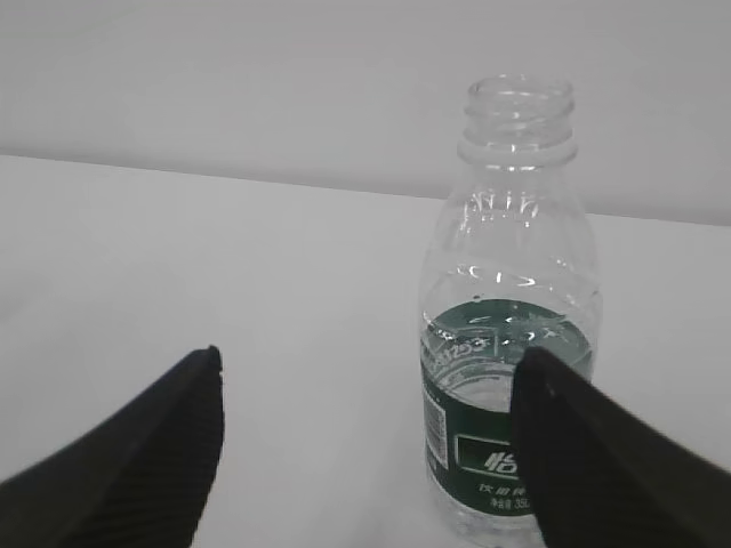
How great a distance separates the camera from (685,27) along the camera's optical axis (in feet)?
1.209

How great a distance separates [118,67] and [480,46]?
1.206ft

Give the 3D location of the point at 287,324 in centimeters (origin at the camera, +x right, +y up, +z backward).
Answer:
(-5.2, -4.6, -35.8)

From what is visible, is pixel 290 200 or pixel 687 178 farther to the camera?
pixel 290 200

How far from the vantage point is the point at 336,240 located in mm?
446

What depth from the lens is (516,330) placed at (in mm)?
178

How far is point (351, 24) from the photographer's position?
0.451 meters

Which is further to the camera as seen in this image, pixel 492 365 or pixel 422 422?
pixel 422 422

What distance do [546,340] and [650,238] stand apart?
276mm

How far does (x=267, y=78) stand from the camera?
510 millimetres

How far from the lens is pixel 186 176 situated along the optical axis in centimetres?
58.8

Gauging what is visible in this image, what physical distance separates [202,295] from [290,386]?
120 millimetres

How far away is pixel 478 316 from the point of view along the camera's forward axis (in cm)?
18.1

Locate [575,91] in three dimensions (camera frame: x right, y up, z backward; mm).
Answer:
(153, 119, -417)

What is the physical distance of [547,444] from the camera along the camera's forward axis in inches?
3.83

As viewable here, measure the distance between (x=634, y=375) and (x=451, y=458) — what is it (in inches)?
5.67

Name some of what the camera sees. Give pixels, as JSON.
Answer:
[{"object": "green label", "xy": [508, 389]}]

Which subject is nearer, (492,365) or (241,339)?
(492,365)
